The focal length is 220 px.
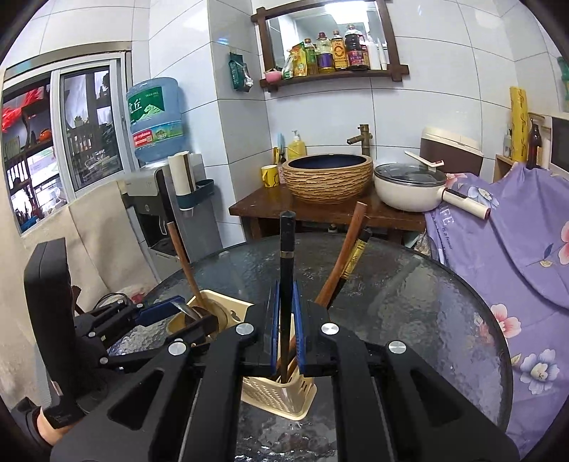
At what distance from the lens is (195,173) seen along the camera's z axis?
3.132 feet

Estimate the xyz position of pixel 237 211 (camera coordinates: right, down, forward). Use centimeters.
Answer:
(-20.5, -8.5, 95.0)

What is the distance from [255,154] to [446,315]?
107.6cm

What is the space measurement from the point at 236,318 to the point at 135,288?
65.8cm

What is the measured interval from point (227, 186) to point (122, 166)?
61.6cm

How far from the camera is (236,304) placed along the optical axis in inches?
8.76

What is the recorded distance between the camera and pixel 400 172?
685 mm

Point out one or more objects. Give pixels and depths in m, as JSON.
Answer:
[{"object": "holder", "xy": [274, 395], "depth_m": 0.160}, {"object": "black chopstick", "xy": [287, 249], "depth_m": 0.114}]

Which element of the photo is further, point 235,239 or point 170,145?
point 235,239

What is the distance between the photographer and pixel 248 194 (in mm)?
1094

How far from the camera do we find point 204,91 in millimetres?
792

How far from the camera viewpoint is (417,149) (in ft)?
2.94

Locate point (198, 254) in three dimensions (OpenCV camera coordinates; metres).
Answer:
(-0.429, 0.116, 1.039)

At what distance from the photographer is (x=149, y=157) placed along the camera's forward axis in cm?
82.7

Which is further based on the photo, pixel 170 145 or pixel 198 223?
pixel 198 223

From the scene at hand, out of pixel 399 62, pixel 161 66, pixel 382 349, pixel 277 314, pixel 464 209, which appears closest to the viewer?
pixel 382 349

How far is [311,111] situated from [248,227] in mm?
700

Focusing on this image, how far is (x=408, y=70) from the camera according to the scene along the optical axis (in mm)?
693
